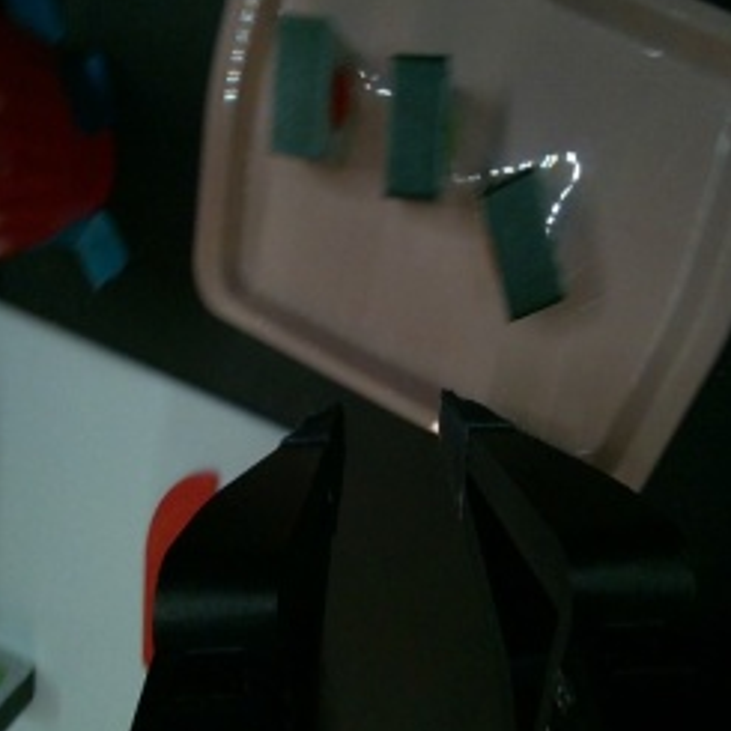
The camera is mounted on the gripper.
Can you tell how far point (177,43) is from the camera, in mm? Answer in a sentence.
The distance between the lens and point (177,43) is 236 millimetres.
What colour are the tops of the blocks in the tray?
The tops of the blocks are dark green.
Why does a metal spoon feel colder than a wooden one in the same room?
Metal conducts heat away from your hand faster than wood does.
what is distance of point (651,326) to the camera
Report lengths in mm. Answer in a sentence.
Along the camera's viewing axis, point (651,326) is 204 millimetres out.
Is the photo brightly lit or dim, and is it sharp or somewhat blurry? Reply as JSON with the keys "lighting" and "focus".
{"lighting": "dim", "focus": "somewhat blurry"}
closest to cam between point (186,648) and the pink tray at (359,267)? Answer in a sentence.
Of point (186,648) and the pink tray at (359,267), nearest the camera position is point (186,648).
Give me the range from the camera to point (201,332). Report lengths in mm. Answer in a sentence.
The distance from the camera to point (201,332) is 257 millimetres.
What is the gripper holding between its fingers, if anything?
The gripper isn't holding anything.
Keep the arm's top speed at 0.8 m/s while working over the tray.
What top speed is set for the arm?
0.8 m/s
